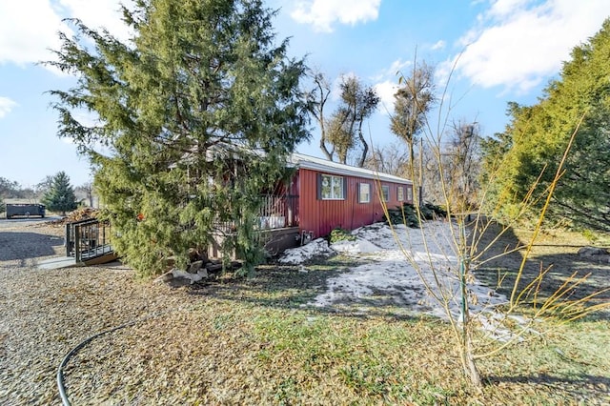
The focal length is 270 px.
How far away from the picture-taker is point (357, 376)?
2641mm

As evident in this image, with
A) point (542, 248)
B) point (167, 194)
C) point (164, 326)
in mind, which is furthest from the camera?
point (542, 248)

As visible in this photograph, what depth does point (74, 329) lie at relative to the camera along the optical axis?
3635 millimetres

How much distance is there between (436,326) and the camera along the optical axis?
3.66 metres

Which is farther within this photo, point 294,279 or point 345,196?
point 345,196

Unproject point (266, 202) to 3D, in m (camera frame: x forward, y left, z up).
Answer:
(8.05, 1.14, 0.01)

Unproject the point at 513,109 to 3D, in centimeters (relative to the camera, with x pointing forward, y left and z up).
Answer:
(1230, -940, 424)

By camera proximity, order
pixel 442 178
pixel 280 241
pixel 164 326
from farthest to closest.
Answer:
1. pixel 280 241
2. pixel 164 326
3. pixel 442 178

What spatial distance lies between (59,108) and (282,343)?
5474 millimetres

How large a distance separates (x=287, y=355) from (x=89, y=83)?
570 cm

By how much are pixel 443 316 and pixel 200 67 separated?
600 cm

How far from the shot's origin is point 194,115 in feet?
16.5

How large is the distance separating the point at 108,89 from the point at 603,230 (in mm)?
11710

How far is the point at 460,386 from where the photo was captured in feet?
8.15

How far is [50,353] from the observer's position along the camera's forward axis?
3076 mm

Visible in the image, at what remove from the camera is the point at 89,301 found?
4590 mm

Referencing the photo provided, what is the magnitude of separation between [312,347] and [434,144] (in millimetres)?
2562

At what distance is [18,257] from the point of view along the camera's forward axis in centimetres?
778

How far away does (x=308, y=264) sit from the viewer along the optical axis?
707 cm

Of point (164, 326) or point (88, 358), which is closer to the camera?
point (88, 358)

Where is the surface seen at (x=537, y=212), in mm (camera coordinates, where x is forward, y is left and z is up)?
(8273, -7045, -275)

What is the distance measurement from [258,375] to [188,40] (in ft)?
17.8

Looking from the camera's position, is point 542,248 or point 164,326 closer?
point 164,326
